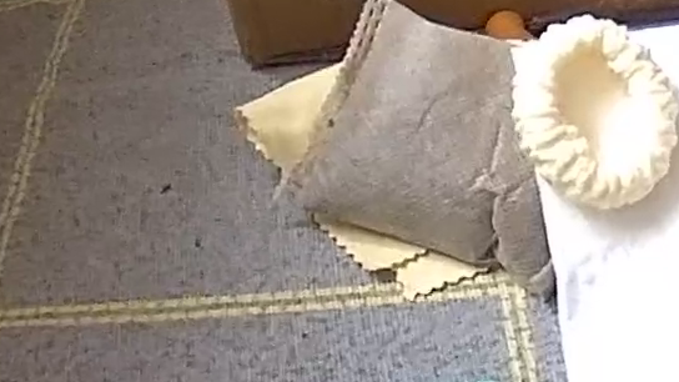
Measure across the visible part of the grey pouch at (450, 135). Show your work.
Actual size ≈ 5.7 cm
Opposite edges: (409, 241), (489, 39)
Apparent size = √((489 - 409)² + (241 - 39)²) = 217 px
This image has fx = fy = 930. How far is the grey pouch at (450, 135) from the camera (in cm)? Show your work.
Depth = focal length · actual size / apparent size = 930 · 5.7 / 217 = 24.4 cm
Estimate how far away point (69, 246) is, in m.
0.250
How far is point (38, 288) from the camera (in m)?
0.240
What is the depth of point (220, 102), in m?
0.289
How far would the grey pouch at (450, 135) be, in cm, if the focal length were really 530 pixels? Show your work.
Depth = focal length · actual size / apparent size = 530 · 5.7 / 217 = 13.9 cm
